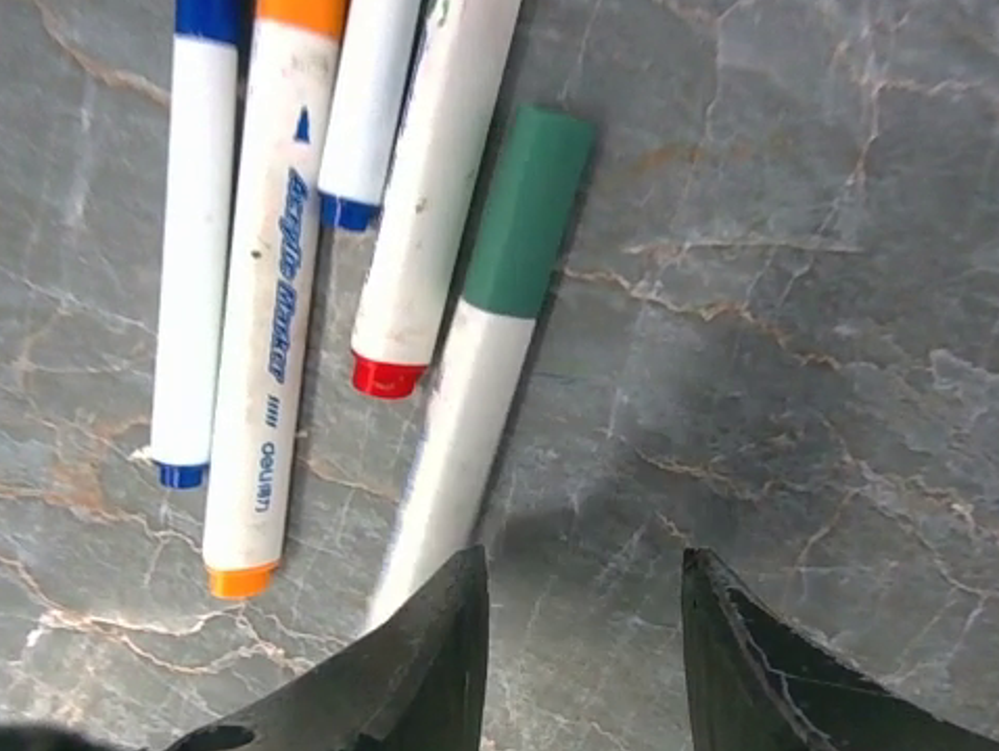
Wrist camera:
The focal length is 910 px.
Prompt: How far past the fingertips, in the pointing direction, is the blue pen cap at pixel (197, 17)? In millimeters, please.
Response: around 52 mm

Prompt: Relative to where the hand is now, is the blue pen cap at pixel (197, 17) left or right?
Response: left

